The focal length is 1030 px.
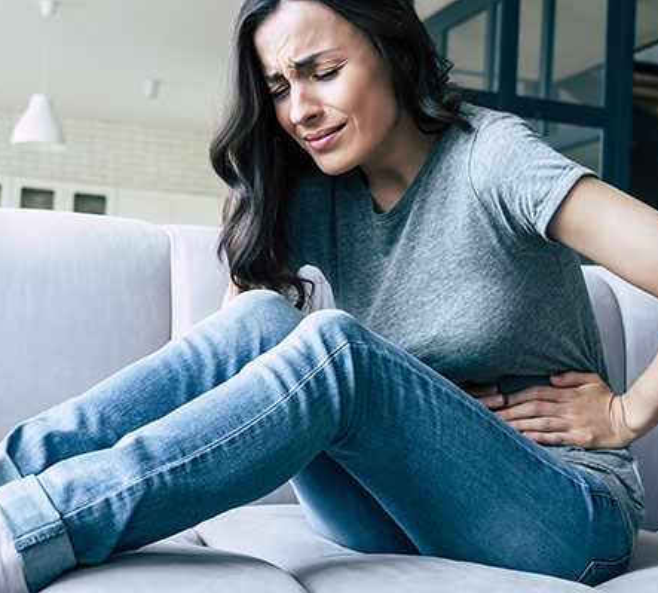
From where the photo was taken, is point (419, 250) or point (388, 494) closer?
point (388, 494)

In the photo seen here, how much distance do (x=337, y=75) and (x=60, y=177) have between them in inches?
329

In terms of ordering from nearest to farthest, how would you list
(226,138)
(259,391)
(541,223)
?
1. (259,391)
2. (541,223)
3. (226,138)

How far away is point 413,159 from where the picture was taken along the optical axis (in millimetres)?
1398

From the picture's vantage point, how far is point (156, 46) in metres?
7.06

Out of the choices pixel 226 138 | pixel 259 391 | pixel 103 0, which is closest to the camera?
pixel 259 391

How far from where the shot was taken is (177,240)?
1783 millimetres

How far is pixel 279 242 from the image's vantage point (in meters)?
1.48

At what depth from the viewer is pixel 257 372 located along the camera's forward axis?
102 cm

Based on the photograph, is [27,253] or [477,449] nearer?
[477,449]

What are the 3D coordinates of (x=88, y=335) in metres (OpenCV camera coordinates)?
(-0.39, 0.06, 1.66)

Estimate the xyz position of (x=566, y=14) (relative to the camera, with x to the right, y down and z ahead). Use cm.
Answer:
(92, -109, 393)

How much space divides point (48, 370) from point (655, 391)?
927mm

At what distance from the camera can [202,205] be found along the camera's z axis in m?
9.56

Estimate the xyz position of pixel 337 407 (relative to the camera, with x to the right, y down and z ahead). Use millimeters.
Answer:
(9, 111, 1023)

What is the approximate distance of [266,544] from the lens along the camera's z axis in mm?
1307

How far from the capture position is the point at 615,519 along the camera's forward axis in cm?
119

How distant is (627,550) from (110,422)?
628mm

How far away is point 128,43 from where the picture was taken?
699cm

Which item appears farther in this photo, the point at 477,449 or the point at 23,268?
the point at 23,268

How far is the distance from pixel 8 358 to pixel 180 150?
8254 mm

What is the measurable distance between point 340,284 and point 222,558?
1.72 feet

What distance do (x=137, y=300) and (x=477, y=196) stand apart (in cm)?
67
